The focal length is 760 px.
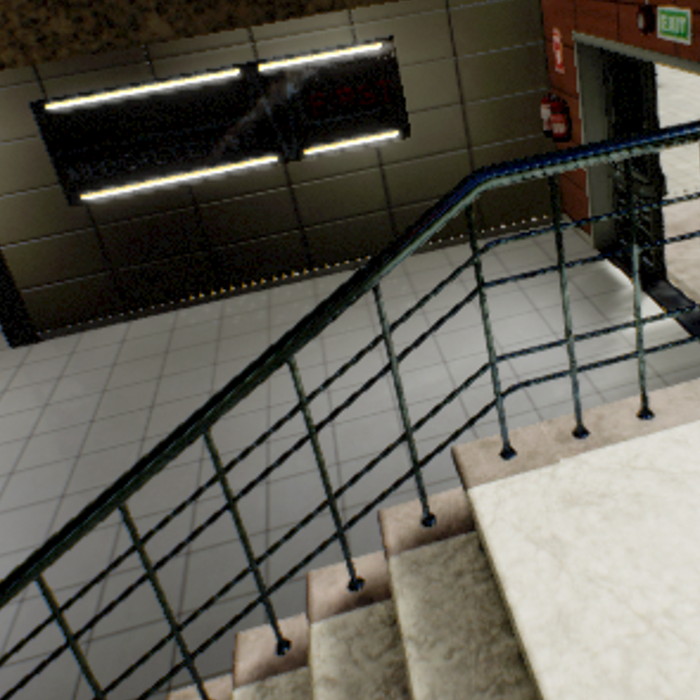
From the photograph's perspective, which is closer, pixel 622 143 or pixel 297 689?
pixel 622 143

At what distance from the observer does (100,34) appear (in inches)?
72.7

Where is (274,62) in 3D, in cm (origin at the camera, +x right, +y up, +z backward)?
(-72, 290, -757)

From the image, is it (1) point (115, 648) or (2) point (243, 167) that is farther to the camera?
(2) point (243, 167)

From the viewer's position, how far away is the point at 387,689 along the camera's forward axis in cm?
232

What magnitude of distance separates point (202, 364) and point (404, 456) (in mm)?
2711

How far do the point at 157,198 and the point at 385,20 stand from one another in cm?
299

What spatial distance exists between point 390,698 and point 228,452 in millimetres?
3983

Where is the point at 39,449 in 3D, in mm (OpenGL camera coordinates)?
(-2447, -754, -6844)

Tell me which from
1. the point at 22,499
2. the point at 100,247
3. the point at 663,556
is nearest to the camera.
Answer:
the point at 663,556

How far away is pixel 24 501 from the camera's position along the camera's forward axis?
6232 mm

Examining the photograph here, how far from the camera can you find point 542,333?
654 centimetres

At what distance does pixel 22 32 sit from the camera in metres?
1.84

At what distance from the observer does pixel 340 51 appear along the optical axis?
7547 millimetres

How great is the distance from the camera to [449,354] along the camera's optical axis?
6.60 meters

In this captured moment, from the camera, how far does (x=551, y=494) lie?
90.5 inches

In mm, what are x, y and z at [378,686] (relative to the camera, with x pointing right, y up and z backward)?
(107, -959, -2334)

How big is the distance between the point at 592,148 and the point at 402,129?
6217 millimetres

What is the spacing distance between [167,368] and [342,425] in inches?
89.7

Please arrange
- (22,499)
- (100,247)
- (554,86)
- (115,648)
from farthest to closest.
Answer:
(100,247)
(554,86)
(22,499)
(115,648)

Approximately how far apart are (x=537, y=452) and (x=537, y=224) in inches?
260

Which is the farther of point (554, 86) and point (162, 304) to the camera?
point (162, 304)

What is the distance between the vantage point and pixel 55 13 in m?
1.82
